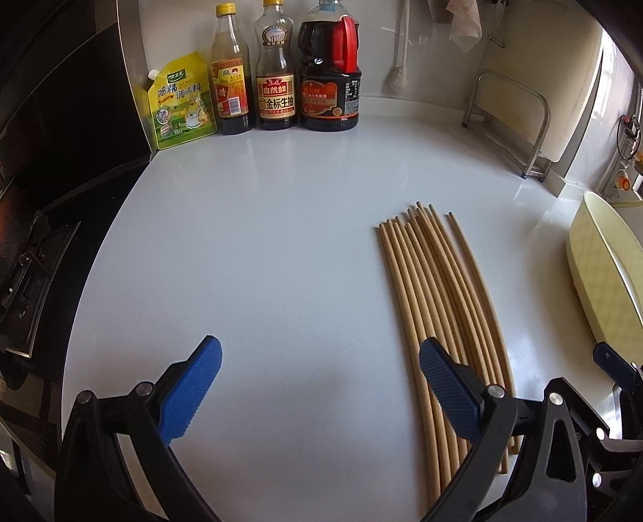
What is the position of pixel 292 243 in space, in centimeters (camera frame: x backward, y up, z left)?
(-21.0, 2.2, 2.4)

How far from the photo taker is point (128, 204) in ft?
0.852

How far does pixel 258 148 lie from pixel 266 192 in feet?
0.400

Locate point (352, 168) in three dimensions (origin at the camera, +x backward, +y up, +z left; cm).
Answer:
(-28.5, 12.5, -4.0)

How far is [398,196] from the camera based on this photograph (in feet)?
0.825

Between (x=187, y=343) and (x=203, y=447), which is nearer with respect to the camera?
(x=203, y=447)

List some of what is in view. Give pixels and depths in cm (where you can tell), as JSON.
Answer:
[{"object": "white counter", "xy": [261, 261], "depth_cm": 19.9}, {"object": "dark stove", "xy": [28, 261]}, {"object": "metal rack", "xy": [510, 120]}, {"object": "yellow seasoning pouch", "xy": [179, 100], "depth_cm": 31.1}]

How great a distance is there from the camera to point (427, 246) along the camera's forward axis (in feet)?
0.665

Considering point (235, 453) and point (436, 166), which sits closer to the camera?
point (235, 453)

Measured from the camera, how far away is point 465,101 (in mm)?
394

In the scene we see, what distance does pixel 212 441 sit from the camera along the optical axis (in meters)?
0.116

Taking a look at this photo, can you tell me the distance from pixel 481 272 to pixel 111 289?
35.7 cm

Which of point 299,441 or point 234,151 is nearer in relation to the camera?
point 299,441

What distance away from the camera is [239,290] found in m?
0.183

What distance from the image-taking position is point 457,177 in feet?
0.938

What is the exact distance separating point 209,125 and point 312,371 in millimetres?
433

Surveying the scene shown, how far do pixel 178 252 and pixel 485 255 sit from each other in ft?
0.975

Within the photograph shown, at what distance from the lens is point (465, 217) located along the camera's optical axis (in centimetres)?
23.6
